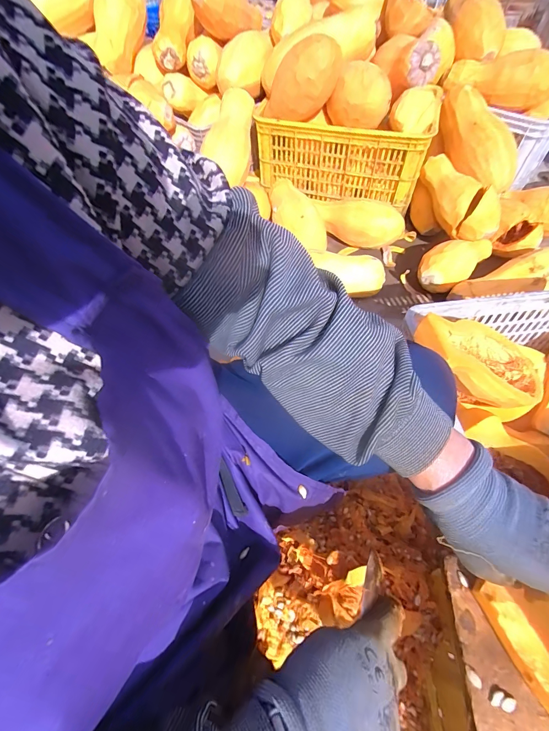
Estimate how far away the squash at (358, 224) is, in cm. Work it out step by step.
Edge pixels: (324, 224), (405, 224)
Real size: about 25.1 cm
Apparent size = 405 - 324 = 81 px
Focal length: about 320 px
Depth = focal length * real size / apparent size = 320 * 25.1 / 81 = 99.2 cm
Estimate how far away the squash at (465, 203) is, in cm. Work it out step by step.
Edge pixels: (449, 160), (449, 237)
Real size: about 21.7 cm
Apparent size = 237 - 160 = 77 px
Depth = focal length * real size / apparent size = 320 * 21.7 / 77 = 90.2 cm
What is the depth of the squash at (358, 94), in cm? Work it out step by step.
Edge pixels: (358, 60), (358, 128)
Real size: about 18.5 cm
Apparent size = 128 - 60 = 68 px
Depth = focal length * real size / apparent size = 320 * 18.5 / 68 = 87.1 cm
